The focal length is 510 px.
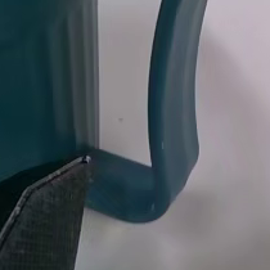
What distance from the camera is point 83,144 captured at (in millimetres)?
120

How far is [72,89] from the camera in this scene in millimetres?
109

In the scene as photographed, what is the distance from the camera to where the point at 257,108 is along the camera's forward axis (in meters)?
0.176

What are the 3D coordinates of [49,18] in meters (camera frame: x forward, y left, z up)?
(0.094, 0.015, 0.021)

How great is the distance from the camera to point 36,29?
0.093 m

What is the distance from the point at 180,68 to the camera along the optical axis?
0.317 ft

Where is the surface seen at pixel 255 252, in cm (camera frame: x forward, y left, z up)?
(12.8, -3.1, -3.1)

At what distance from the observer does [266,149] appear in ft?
0.523

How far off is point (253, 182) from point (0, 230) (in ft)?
0.311

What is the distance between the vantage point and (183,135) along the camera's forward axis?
4.95 inches

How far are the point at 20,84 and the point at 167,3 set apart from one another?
0.103ft

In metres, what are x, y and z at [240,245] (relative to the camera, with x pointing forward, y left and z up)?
(0.130, -0.028, -0.029)

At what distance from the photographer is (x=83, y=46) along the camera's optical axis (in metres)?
0.107

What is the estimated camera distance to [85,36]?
0.108 meters

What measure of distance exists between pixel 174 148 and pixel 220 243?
1.14 inches
